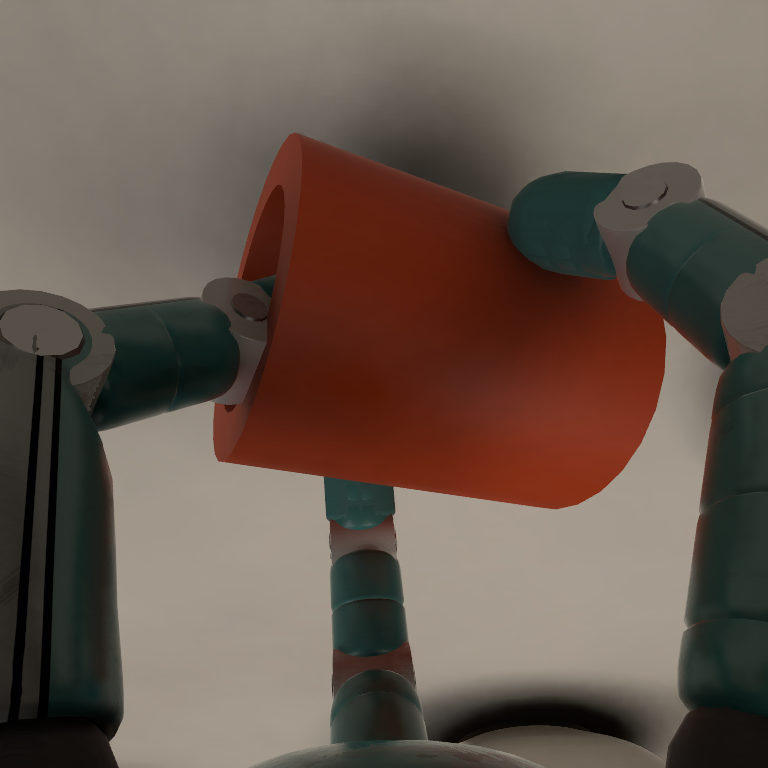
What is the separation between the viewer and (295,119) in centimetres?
16.1

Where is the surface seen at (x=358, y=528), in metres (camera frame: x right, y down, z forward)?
(-0.006, 0.036, 0.148)

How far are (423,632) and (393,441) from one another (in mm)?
271

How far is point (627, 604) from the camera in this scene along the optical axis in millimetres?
326

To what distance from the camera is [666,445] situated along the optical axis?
0.803 feet

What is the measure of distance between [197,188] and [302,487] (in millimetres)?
136

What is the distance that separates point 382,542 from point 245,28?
132 mm

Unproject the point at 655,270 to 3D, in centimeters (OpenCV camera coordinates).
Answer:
(3.9, -1.6, 8.6)

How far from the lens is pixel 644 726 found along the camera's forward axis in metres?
0.439

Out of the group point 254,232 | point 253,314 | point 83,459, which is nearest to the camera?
point 83,459

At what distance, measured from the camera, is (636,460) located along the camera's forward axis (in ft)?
0.822

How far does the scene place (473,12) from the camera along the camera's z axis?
0.475ft

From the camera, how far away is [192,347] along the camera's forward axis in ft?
0.291

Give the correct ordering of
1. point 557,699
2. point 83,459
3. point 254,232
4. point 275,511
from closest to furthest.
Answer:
point 83,459
point 254,232
point 275,511
point 557,699

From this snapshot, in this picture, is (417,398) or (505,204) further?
(505,204)

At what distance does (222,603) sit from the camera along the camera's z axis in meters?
0.322

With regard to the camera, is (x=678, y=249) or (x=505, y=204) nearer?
(x=678, y=249)

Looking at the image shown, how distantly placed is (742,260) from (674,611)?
0.316 metres

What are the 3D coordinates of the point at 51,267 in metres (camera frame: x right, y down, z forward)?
(-0.106, -0.037, 0.189)

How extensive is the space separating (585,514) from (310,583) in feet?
0.469

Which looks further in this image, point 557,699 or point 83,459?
point 557,699

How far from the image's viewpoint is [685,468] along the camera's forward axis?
0.833ft

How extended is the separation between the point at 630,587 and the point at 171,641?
26.2 centimetres
